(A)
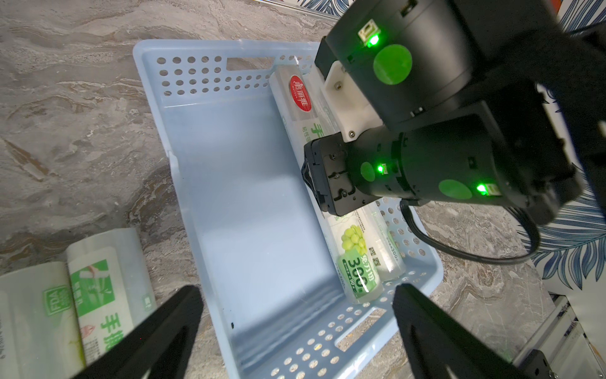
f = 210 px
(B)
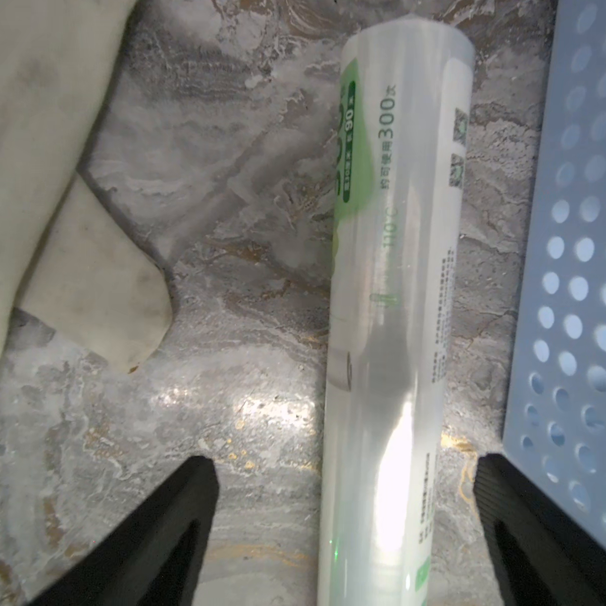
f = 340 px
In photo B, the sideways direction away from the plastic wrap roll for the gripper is left.
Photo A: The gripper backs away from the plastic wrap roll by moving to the right.
